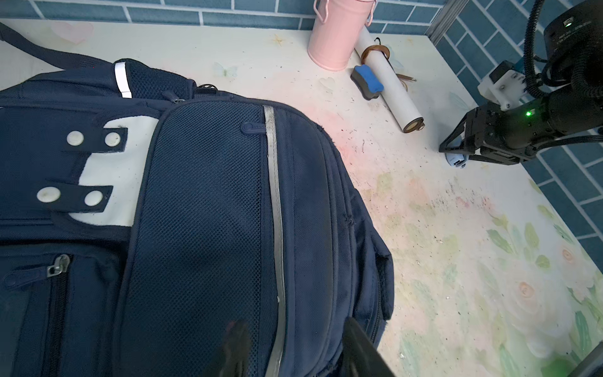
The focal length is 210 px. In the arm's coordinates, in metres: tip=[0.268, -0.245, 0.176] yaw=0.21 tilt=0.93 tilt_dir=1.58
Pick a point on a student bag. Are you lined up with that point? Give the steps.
Student bag: pixel (202, 212)
Where the gripper would land if it went straight down: (266, 320)
Offset right in the image: about -0.058 m
Offset up in the image: about 0.078 m
Image right, in the arm's axes = (cos(yaw), sin(yaw)) = (cos(0.21), sin(0.21)) = (0.978, 0.208)
Image up, in the arm's axes = (-sin(yaw), cos(yaw)) = (-0.208, 0.978)
Move = offset right * image right + offset up * image up = -0.058 * (0.978, 0.208) + 0.078 * (-0.208, 0.978) = (-0.073, 0.064) m
Goal = tip + move = (0.268, -0.245) + (-0.073, 0.064) = (0.195, -0.181) m
Distance to move = sqrt((-0.073)^2 + 0.064^2) = 0.097 m
Lined up (within 0.02 m)? 0.097 >= 0.02, so no
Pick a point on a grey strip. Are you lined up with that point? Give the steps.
Grey strip: pixel (275, 202)
Where the gripper would land if it went straight down: (266, 320)
Offset right in the image: about 0.003 m
Offset up in the image: about 0.088 m
Image right, in the arm's axes = (cos(yaw), sin(yaw)) = (cos(0.21), sin(0.21)) = (0.978, 0.208)
Image up, in the arm's axes = (-sin(yaw), cos(yaw)) = (-0.208, 0.978)
Move = offset right * image right + offset up * image up = 0.003 * (0.978, 0.208) + 0.088 * (-0.208, 0.978) = (-0.015, 0.087) m
Goal = tip + move = (0.268, -0.245) + (-0.015, 0.087) = (0.253, -0.158) m
Distance to move = sqrt((-0.015)^2 + 0.087^2) = 0.088 m
Lined up (within 0.02 m)? 0.088 >= 0.02, so no
